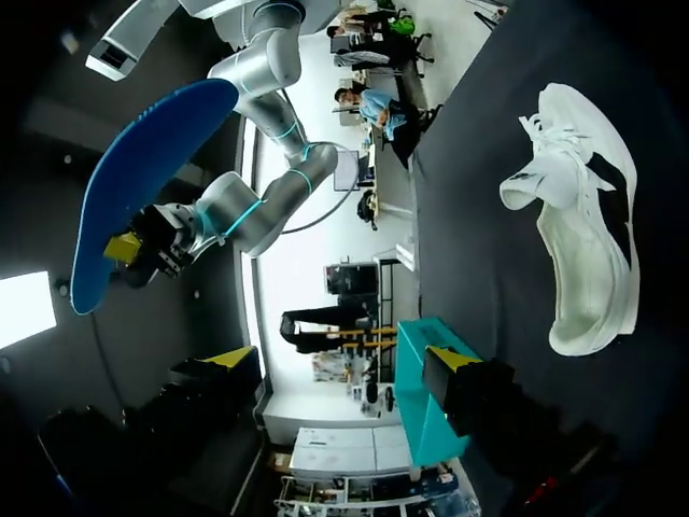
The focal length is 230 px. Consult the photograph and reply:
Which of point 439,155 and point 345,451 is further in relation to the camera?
point 345,451

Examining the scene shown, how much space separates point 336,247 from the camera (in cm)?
324.3

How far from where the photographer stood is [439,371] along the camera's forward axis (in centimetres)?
8.2

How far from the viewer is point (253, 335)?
308.5cm

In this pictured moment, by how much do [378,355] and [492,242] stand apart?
278.3 cm

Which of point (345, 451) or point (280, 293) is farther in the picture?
point (280, 293)

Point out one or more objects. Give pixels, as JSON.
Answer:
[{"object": "blue underside", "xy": [140, 182]}]

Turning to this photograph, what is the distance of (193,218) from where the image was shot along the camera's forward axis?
1.064 feet

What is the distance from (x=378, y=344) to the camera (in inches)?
108.43

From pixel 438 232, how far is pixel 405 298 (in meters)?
2.709

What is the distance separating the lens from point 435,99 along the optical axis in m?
1.957

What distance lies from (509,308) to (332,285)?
266.3 cm

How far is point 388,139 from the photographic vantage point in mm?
2262

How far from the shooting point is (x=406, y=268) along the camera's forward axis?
321.8 centimetres

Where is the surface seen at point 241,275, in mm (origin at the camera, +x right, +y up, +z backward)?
(-1427, -157, -2993)

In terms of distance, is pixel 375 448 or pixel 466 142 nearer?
pixel 466 142

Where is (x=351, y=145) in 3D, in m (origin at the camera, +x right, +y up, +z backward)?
(0.131, 1.770, -3.088)

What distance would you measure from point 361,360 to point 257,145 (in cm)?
382.7
